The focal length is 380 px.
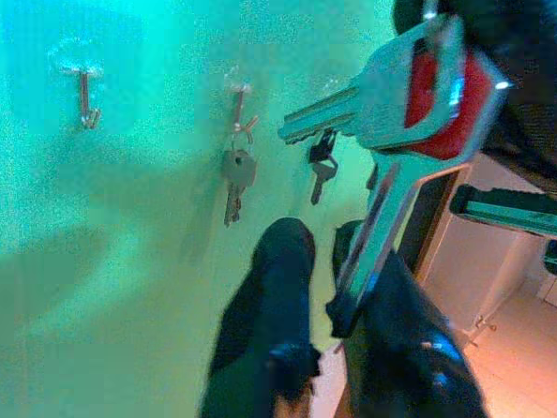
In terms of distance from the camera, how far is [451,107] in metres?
0.062

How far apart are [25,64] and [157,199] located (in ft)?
0.297

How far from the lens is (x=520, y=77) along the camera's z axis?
0.057m

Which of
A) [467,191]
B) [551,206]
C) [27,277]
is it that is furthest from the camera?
[27,277]

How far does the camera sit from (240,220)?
277 mm

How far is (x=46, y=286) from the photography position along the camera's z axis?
7.66 inches

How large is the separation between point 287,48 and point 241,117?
55mm

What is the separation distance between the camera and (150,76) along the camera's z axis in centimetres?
19.0

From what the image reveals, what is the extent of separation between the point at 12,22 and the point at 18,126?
0.039 m

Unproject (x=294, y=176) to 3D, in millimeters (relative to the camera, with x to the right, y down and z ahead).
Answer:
(13, -26, 302)

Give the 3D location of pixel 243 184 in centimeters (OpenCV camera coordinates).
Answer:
(-2.2, -1.6, 24.5)

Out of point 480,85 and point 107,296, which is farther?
point 107,296

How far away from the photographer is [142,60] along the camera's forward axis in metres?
0.184

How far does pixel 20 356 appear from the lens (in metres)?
0.200

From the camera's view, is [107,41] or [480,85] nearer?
[480,85]

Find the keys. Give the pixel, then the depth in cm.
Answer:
(412,102), 6.8 cm

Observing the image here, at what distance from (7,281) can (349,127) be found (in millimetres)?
179

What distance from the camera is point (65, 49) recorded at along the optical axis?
0.160 m
